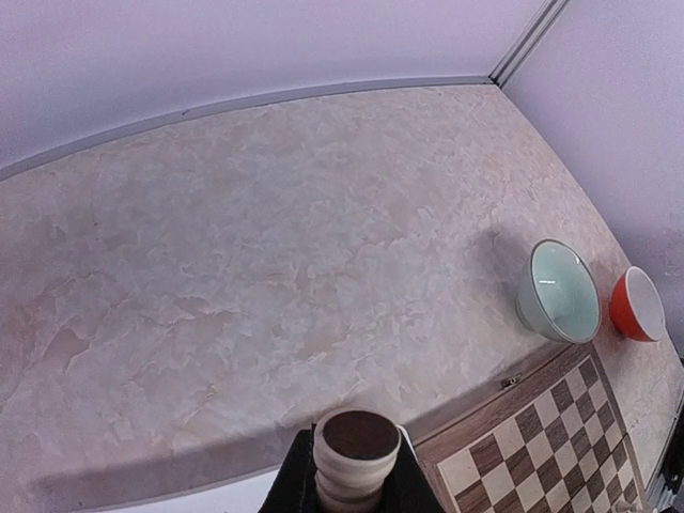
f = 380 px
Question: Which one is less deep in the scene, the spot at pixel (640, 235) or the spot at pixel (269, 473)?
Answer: the spot at pixel (269, 473)

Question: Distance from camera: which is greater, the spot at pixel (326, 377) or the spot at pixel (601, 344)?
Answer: the spot at pixel (601, 344)

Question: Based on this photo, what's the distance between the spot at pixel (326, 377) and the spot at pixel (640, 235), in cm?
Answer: 68.0cm

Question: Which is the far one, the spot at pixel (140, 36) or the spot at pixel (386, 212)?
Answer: the spot at pixel (386, 212)

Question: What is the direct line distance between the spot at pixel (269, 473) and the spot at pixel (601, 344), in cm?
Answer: 44.8cm

